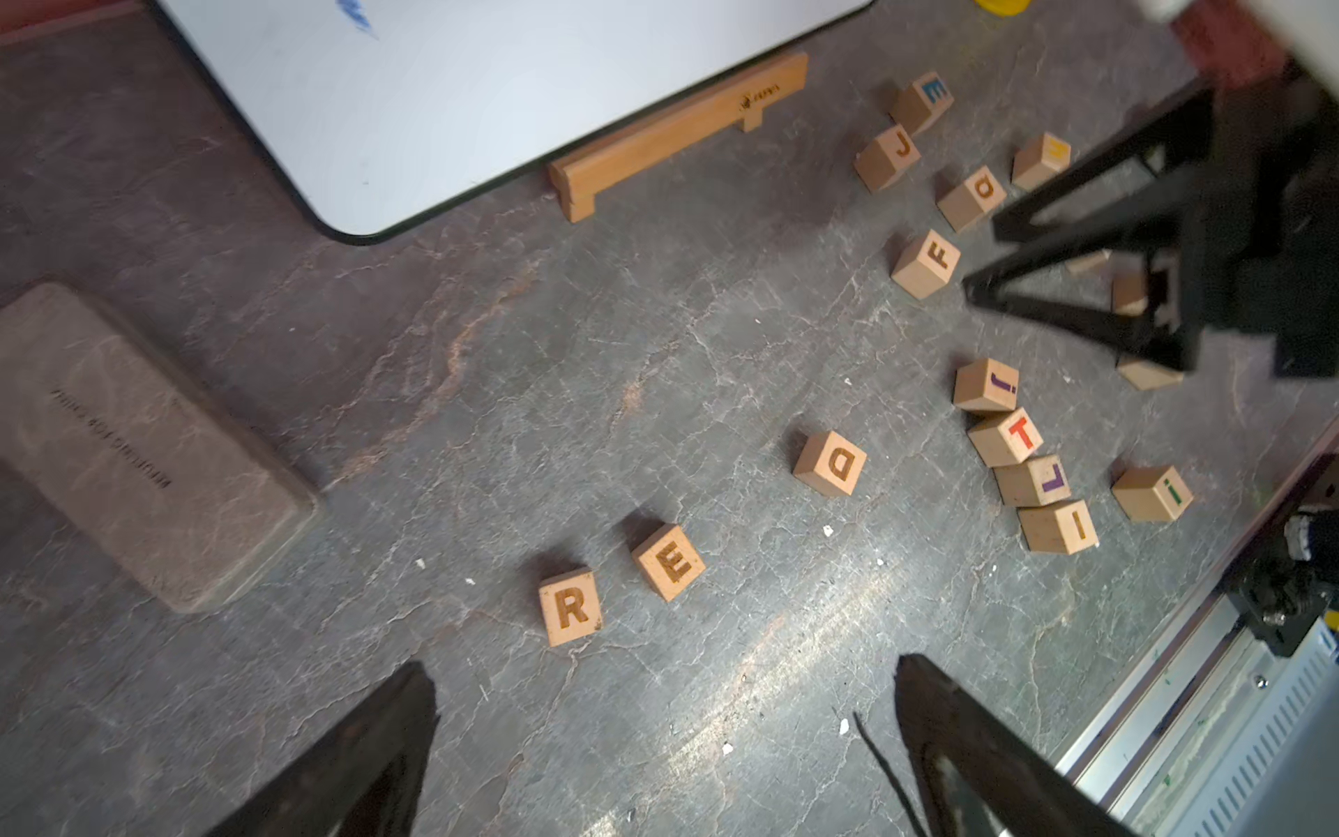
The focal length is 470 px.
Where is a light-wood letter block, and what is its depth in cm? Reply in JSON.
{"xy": [830, 463], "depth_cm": 30.2}
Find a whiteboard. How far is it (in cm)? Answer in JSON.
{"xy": [397, 100], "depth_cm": 21.1}
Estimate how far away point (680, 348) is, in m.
0.33
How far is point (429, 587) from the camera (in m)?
0.27
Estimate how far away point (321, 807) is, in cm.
6.5
